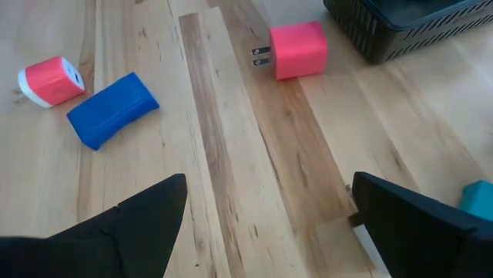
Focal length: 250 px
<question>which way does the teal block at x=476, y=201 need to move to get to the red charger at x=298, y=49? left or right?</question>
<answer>left</answer>
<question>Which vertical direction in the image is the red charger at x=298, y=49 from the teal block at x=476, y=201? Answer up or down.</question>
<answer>up</answer>
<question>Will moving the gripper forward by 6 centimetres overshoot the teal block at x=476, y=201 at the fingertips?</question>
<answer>yes</answer>
